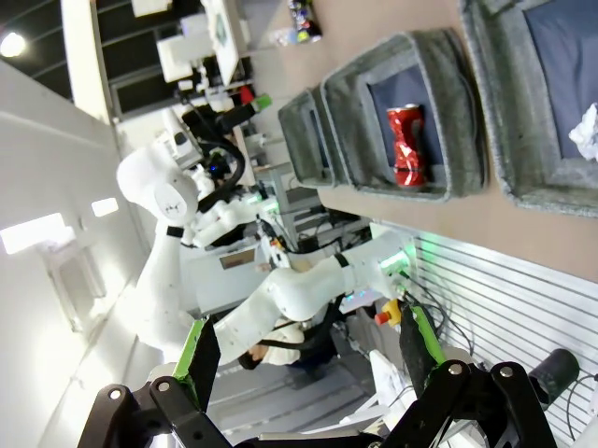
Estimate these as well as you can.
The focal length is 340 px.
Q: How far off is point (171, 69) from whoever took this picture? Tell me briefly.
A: Depth: 4.10 metres.
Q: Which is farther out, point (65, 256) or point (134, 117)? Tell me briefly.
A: My answer is point (134, 117).
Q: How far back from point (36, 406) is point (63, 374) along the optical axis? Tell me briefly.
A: It's 0.42 metres deeper.
